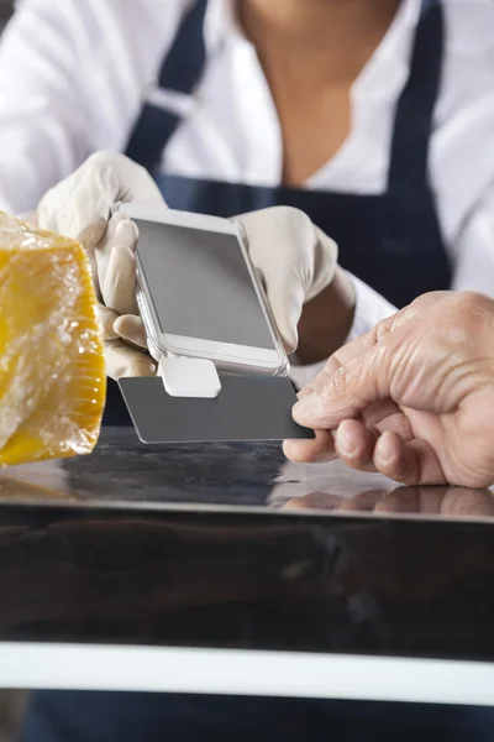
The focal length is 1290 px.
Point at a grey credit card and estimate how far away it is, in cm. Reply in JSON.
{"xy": [217, 413], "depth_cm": 58.1}
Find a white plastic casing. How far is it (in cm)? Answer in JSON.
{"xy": [189, 377], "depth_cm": 59.5}
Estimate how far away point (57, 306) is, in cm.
53.2
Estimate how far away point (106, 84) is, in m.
0.873
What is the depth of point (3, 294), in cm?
51.8
